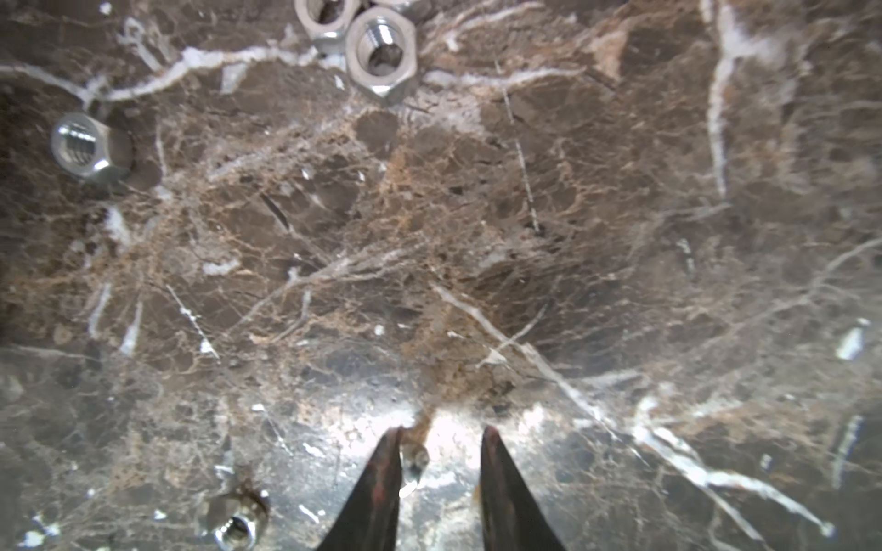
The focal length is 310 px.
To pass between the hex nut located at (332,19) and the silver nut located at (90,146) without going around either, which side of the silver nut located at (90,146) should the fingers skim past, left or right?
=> Right
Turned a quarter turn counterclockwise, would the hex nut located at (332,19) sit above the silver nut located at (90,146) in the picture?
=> Yes
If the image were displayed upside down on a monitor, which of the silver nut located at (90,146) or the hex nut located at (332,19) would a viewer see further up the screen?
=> The silver nut
